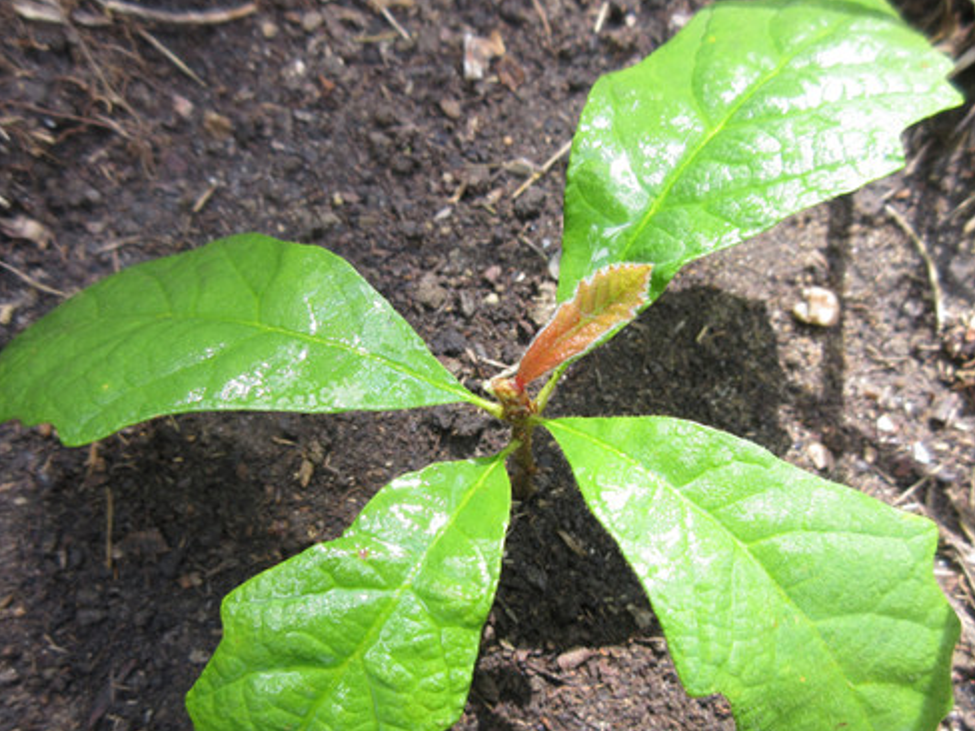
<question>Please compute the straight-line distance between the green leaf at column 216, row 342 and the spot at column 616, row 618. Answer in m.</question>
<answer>0.076</answer>
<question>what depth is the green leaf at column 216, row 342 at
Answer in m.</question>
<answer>0.116</answer>
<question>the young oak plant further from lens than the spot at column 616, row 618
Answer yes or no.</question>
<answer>No.</answer>
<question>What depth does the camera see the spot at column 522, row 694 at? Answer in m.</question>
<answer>0.129</answer>
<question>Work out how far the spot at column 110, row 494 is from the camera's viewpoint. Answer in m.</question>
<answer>0.133</answer>
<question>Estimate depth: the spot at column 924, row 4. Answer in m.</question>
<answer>0.162</answer>
